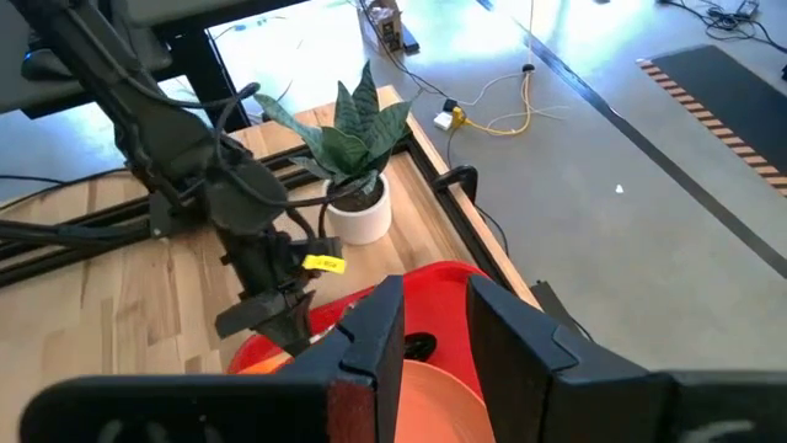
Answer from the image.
| the yellow tag side relative to gripper (left/right) | Left |
| the yellow tag approach depth from the gripper tips | 282 millimetres |
